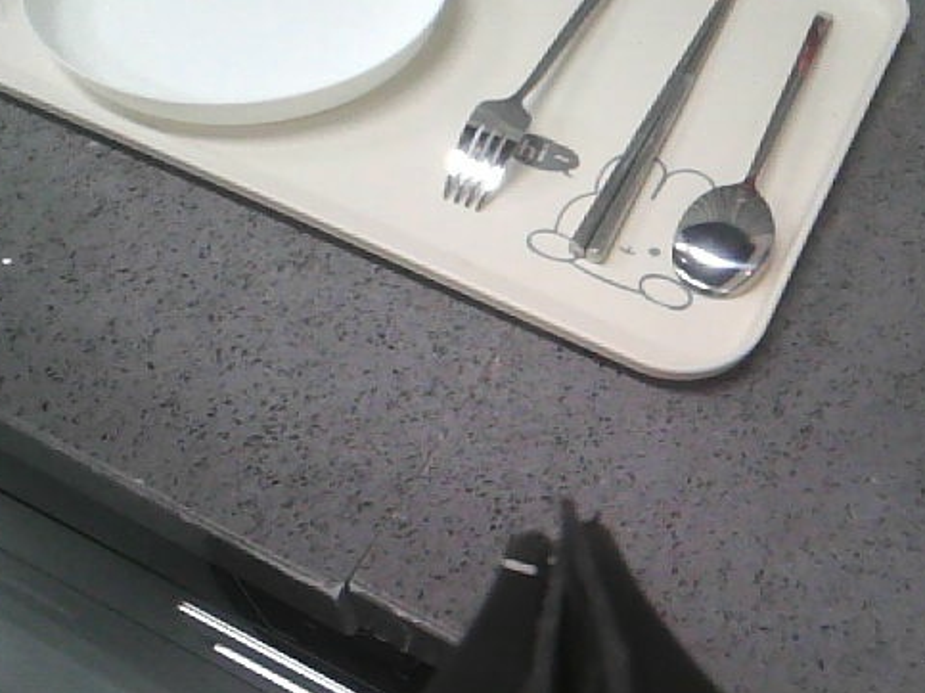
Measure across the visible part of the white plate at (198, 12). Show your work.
Real size: about 17.5 cm
Edges: (25, 15), (437, 15)
Size in pixels = 437 - 25 = 412 px
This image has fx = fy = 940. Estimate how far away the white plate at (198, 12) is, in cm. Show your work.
Depth = focal length * real size / size in pixels = 940 * 17.5 / 412 = 39.9 cm
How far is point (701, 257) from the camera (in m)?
0.358
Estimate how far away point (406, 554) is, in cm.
29.2
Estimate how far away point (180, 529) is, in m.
0.304
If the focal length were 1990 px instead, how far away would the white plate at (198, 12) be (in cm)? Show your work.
Depth = focal length * real size / size in pixels = 1990 * 17.5 / 412 = 84.5 cm
